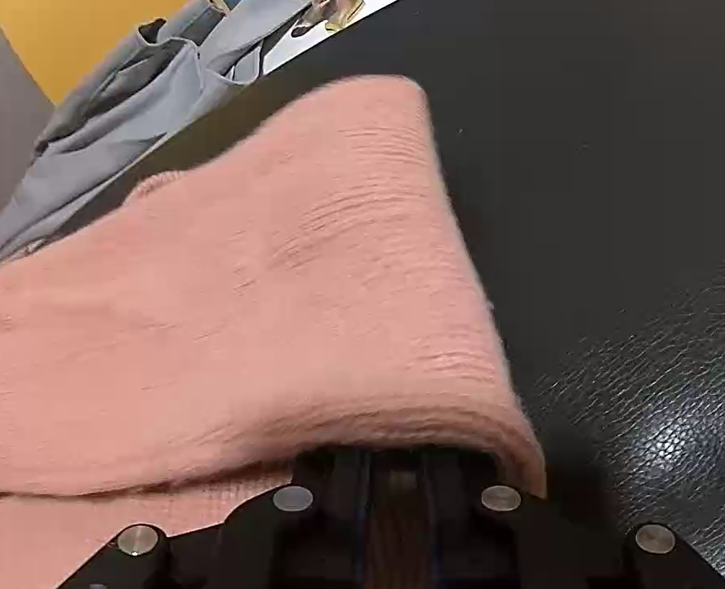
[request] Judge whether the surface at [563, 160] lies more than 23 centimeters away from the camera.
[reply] no
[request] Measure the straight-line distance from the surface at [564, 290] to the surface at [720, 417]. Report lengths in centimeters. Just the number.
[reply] 6.1
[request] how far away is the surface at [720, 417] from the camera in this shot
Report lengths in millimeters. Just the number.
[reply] 100
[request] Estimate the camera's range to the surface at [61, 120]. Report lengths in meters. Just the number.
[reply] 0.726
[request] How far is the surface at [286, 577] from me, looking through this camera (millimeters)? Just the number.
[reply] 68
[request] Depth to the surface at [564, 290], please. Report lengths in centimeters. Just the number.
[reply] 14.2
